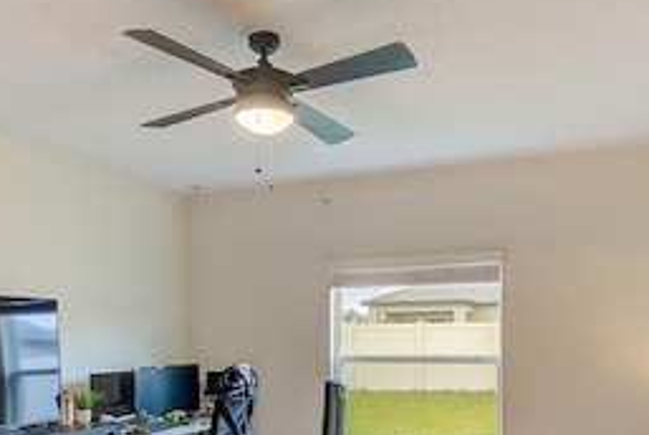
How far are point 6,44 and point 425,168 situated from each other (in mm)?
2953

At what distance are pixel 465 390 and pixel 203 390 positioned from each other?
2265 millimetres

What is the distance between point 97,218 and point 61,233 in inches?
14.7

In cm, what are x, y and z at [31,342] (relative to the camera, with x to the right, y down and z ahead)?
(-171, 75, 351)

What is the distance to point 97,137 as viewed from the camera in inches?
163

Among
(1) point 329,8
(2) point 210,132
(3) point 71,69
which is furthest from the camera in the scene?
(2) point 210,132

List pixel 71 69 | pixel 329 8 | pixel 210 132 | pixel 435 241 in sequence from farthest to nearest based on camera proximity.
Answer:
pixel 435 241 > pixel 210 132 > pixel 71 69 > pixel 329 8

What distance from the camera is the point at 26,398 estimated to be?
3397 mm

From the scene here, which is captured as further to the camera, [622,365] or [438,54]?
[622,365]

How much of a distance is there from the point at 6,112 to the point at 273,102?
2.01 meters

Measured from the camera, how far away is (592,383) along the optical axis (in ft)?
13.6

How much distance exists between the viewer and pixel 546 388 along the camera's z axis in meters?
4.25

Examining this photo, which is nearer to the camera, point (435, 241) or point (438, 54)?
point (438, 54)

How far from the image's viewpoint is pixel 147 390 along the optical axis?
4604 mm

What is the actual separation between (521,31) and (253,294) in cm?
324

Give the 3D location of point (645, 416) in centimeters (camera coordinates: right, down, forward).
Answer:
(213, 134, 398)

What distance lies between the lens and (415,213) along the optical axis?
4.89 metres

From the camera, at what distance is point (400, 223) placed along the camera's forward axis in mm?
4921

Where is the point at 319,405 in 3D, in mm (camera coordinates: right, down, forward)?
(-44, 1576, 4893)

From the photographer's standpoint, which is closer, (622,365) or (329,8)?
(329,8)

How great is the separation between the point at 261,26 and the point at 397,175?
248 cm

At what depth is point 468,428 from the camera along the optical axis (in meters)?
4.60

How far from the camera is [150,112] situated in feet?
12.1
